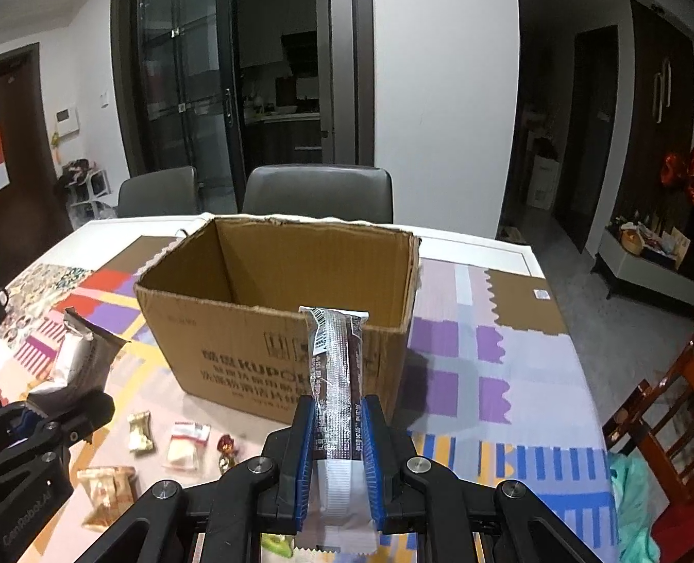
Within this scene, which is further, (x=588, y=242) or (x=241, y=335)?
(x=588, y=242)

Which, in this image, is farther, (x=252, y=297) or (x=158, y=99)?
(x=158, y=99)

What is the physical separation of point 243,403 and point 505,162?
134.7 centimetres

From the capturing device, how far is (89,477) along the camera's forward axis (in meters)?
0.181

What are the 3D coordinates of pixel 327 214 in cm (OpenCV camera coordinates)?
(-4.5, -15.7, 73.1)

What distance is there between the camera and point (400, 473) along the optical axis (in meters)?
0.069

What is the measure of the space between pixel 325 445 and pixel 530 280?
541mm

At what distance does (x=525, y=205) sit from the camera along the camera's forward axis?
120.23 inches

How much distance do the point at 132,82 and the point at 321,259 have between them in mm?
2077

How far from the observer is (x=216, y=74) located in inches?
52.41

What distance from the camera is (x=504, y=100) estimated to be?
1032 millimetres

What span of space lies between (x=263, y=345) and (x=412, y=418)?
6.84 inches

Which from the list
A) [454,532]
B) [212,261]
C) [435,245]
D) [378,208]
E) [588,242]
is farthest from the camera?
[588,242]

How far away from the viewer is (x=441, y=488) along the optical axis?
0.060 m

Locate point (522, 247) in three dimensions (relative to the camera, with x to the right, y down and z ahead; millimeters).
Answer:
(383, -83, 620)

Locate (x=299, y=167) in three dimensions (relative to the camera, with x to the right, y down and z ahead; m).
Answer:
(-0.114, -0.282, 0.741)

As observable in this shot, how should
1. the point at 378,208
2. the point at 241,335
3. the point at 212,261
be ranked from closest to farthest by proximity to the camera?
the point at 241,335 < the point at 212,261 < the point at 378,208

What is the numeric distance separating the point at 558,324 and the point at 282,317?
423mm

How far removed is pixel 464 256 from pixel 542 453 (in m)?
0.399

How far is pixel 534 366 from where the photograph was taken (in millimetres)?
343

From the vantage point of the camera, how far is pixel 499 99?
3.398ft

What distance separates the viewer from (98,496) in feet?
0.542

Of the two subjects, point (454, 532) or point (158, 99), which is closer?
point (454, 532)
